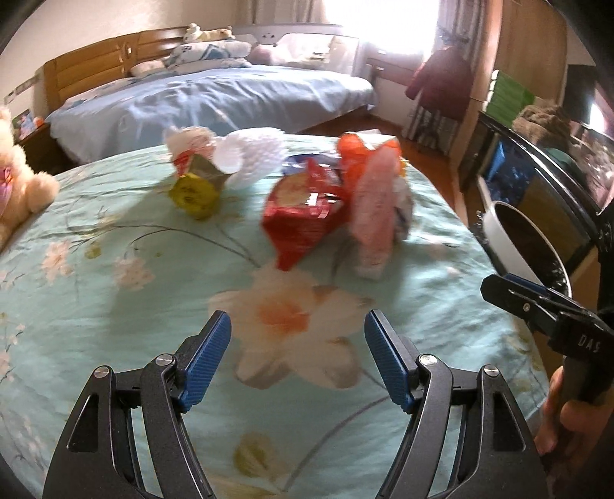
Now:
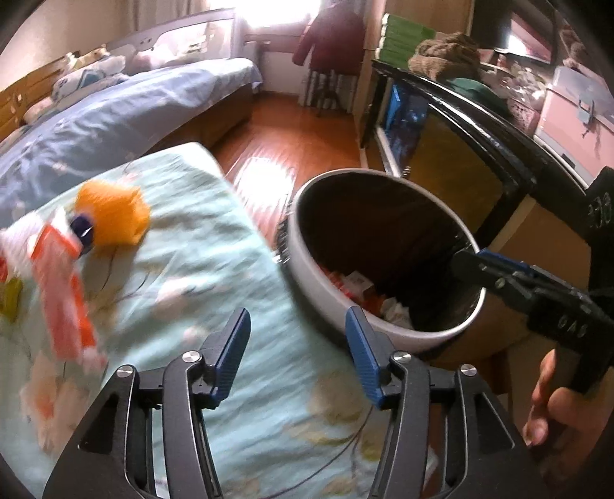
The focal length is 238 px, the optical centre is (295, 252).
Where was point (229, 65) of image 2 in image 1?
[354, 82]
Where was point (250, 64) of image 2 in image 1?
[369, 87]
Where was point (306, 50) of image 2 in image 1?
[419, 86]
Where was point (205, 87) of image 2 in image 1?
[339, 97]
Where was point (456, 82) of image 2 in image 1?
[552, 152]
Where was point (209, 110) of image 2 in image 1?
[337, 119]
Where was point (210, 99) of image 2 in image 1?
[341, 109]
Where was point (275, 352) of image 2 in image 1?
hidden
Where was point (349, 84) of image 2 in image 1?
[451, 127]
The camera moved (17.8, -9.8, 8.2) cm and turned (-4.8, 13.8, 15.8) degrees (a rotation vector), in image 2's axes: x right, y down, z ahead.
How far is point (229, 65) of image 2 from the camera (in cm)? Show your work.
Match in image 1: (354, 82)
Lens distortion: too large to triangulate
Estimated depth ≈ 106.5 cm
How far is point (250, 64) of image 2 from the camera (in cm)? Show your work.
Match in image 1: (369, 87)
Lens distortion: too large to triangulate
Estimated depth ≈ 123.0 cm
